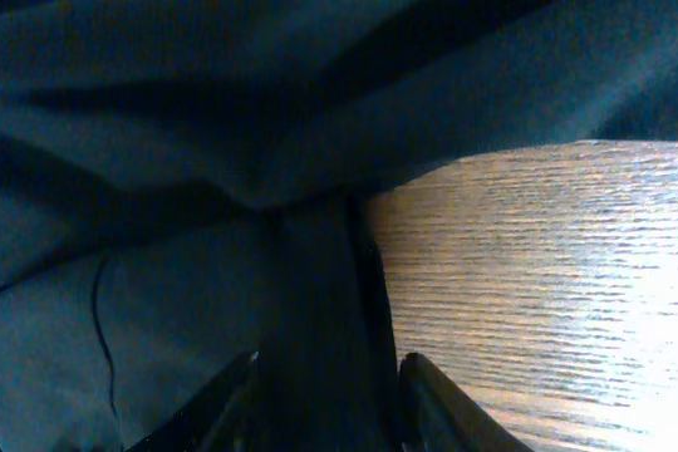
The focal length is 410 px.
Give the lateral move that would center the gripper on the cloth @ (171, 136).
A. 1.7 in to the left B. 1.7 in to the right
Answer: A
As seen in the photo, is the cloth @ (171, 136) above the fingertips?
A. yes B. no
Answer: A
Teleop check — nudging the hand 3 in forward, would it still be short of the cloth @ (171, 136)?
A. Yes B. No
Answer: B
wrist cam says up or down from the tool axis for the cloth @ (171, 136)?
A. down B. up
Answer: B
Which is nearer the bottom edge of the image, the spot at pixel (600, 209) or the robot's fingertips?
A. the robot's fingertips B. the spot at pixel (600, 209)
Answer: A
